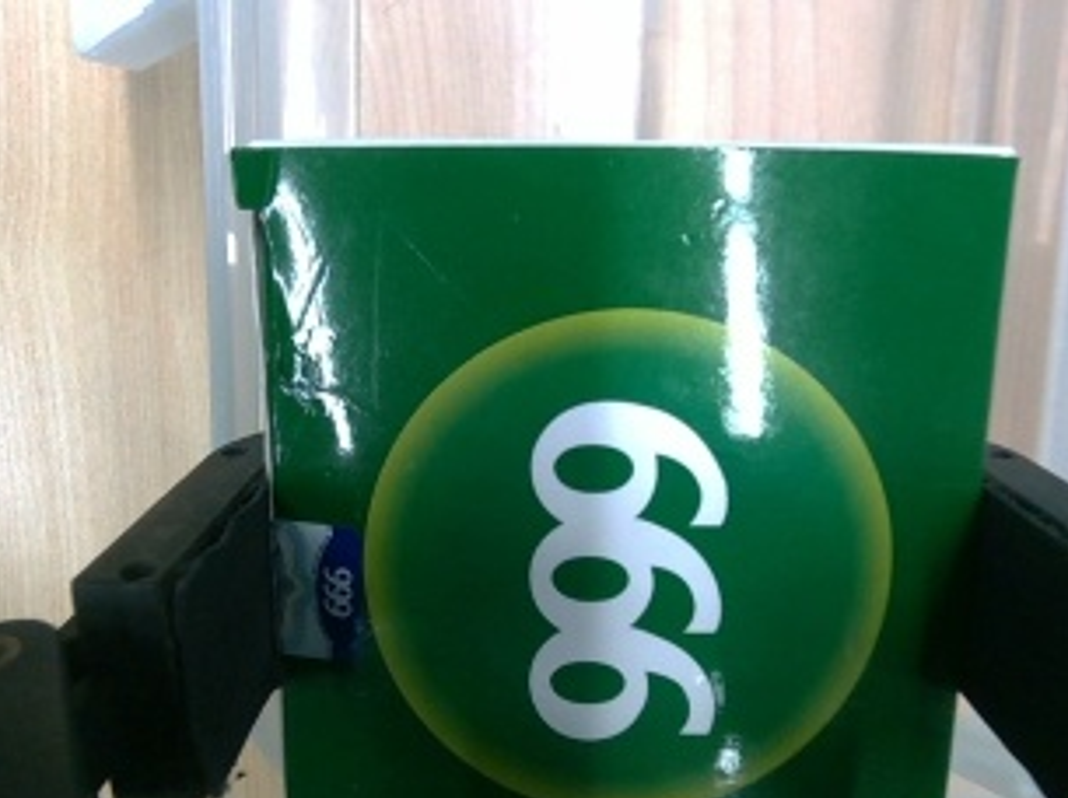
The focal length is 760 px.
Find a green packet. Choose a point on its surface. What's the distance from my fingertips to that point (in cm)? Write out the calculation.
Where the fingertips would meet: at (594, 464), depth ≈ 11.2 cm
Green packet: at (632, 351), depth ≈ 7.4 cm
Ahead = object depth - fingertip depth = 7.4 - 11.2 = -3.8 cm
Right of the fingertips ≈ 0.1 cm
Down from the fingertips ≈ -1.3 cm
Straight-line distance = √(ahead² + right² + down²) = √((-3.8)² + 0.1² + (-1.3)²) = 4.0 cm
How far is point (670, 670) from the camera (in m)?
0.079
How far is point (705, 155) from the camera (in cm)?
7.1
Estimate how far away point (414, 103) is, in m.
0.197
